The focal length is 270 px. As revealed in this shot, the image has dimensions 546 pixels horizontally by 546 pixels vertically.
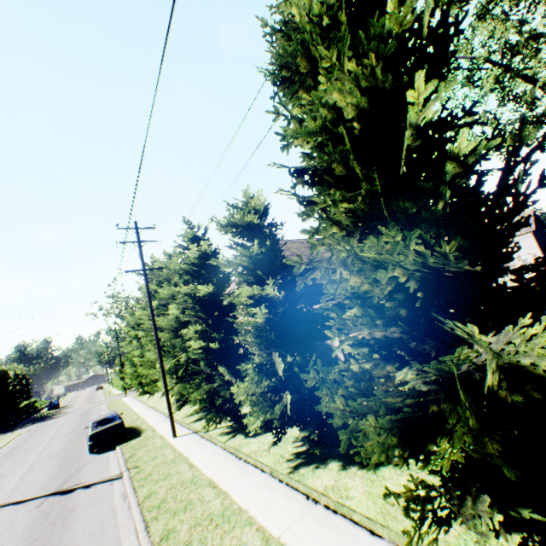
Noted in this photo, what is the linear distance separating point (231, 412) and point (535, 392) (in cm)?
1166

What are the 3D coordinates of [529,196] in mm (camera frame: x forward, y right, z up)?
(4207, 3951, 1177)

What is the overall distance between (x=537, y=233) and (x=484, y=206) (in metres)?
66.9

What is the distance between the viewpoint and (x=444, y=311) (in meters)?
5.01

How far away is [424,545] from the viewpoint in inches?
174

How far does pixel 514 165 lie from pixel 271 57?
5.10 m

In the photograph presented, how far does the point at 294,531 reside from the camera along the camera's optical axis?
5.34 meters

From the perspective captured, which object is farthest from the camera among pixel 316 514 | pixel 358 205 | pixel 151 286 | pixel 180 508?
pixel 151 286

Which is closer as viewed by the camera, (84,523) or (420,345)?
(420,345)

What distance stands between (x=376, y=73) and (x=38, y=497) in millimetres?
17814

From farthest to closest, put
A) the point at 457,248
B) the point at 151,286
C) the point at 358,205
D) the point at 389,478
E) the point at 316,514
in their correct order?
the point at 151,286 > the point at 389,478 > the point at 316,514 > the point at 358,205 > the point at 457,248

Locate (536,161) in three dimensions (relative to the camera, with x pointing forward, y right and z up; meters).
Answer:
(3.85, 3.71, 1.57)

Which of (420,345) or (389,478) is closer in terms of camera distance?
(420,345)

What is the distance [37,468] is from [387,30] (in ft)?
78.9

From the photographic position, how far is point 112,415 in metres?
16.7

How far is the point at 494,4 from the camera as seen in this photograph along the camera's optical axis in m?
14.0

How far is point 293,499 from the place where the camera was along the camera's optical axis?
6336 millimetres

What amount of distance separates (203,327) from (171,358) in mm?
6440

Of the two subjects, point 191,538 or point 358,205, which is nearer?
point 358,205

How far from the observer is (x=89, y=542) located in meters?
7.08

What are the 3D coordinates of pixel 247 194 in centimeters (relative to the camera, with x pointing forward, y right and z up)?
(1016, -94, 290)

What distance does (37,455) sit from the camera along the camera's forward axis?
18.6m

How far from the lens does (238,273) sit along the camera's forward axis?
9719mm
